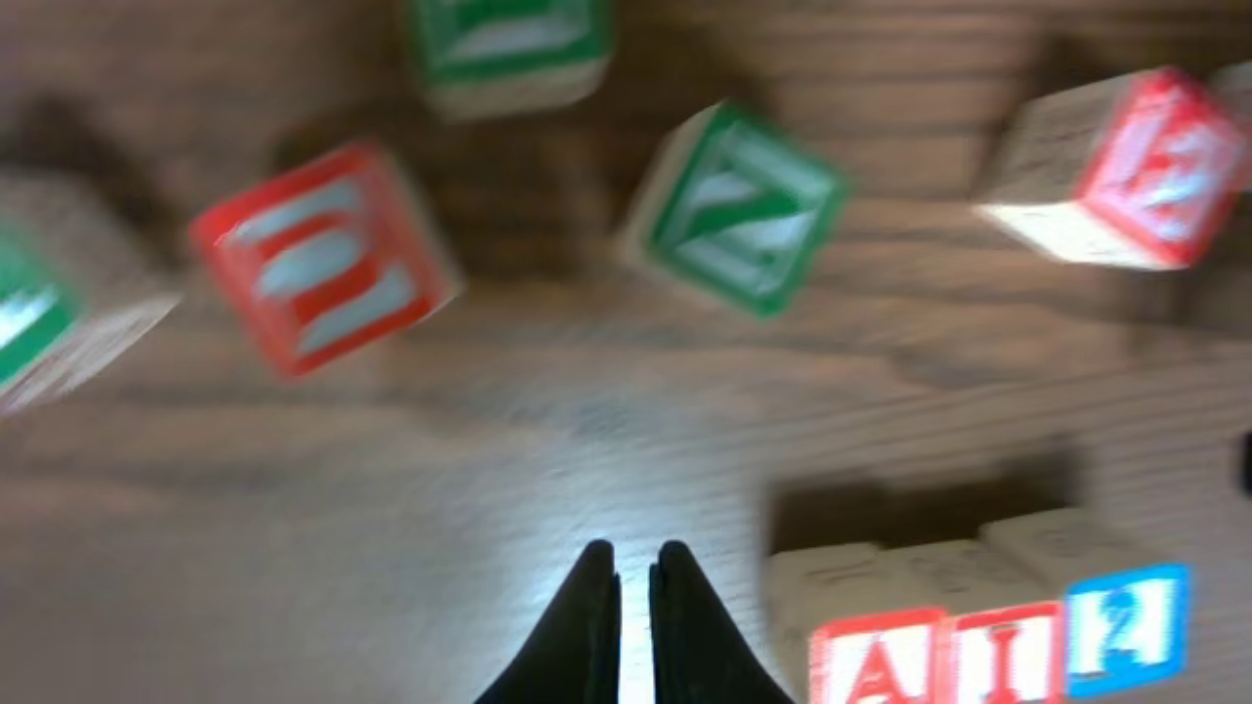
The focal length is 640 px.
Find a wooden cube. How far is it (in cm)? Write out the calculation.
Location: (515, 51)
Edges: (421, 59), (607, 59)
Size in pixels = 607 - 421 = 186 px
Physical size: about 3.0 cm
Distance = focal length * physical size / size in pixels = 640 * 3.0 / 186 = 10.3 cm
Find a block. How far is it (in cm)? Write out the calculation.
Location: (333, 266)
Edges: (287, 174), (366, 342)
Size in pixels = sqrt((366 - 287)^2 + (342 - 174)^2) = 186 px
Physical size: about 2.9 cm
Distance = focal length * physical size / size in pixels = 640 * 2.9 / 186 = 10.0 cm
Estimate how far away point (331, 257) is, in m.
0.104
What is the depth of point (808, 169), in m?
0.114
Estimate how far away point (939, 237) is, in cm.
15.3
